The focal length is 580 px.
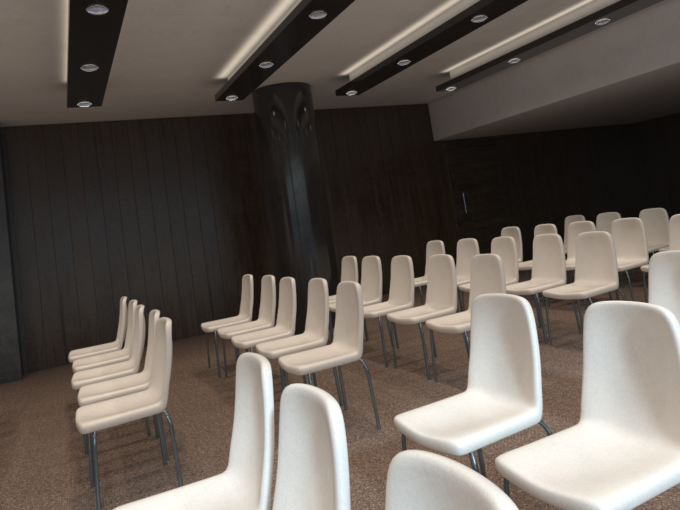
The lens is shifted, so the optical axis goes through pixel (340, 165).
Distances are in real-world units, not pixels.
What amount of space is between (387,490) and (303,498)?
0.58 metres

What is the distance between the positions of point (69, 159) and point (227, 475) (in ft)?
22.0

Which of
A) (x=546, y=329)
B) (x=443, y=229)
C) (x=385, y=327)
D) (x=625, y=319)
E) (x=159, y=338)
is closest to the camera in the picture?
(x=625, y=319)

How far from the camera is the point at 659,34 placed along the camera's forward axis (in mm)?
6467

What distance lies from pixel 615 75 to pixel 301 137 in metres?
3.90

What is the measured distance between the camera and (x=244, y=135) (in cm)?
895

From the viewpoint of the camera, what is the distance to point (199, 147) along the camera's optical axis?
28.3ft

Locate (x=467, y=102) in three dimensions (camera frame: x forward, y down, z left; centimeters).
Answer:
(953, -102, -208)

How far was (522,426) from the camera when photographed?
222 centimetres

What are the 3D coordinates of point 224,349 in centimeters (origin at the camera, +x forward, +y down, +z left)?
(553, 175, 110)

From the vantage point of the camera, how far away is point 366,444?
3411mm

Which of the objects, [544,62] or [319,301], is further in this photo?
[544,62]

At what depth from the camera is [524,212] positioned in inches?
437

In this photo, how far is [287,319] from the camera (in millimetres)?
5002

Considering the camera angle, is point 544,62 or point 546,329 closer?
point 546,329

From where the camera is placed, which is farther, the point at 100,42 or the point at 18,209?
the point at 18,209

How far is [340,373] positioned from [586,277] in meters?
2.41

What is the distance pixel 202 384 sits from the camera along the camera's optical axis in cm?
542

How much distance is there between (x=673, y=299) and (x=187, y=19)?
158 inches

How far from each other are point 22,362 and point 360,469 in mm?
5936

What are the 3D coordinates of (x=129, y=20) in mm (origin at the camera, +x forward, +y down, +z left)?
(4704, -1165, 1704)

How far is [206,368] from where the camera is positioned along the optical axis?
239 inches

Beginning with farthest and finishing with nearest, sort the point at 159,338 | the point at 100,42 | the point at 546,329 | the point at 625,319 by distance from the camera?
the point at 546,329, the point at 100,42, the point at 159,338, the point at 625,319
